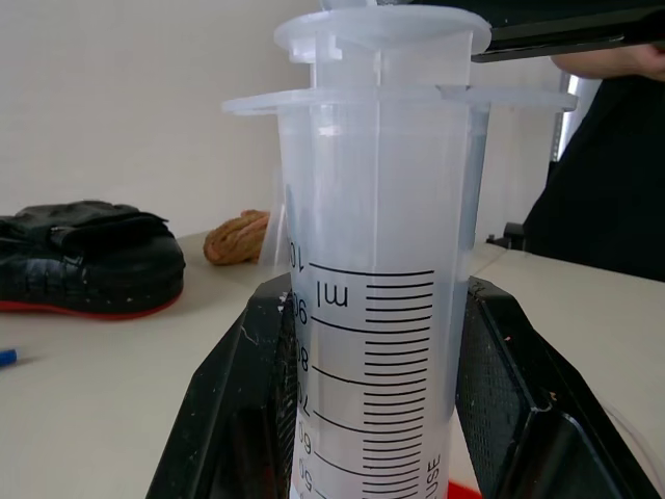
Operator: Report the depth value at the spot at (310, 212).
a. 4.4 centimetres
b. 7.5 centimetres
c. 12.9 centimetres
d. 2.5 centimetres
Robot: b
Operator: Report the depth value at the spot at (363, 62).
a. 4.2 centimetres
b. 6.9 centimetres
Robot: b
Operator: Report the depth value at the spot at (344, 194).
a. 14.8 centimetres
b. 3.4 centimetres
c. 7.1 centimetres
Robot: c
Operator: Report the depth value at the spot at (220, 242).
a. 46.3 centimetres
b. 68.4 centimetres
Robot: a
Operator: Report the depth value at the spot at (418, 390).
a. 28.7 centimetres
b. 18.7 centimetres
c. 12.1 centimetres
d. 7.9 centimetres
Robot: d
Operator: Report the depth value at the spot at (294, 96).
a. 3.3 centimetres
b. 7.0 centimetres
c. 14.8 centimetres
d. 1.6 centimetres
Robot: b
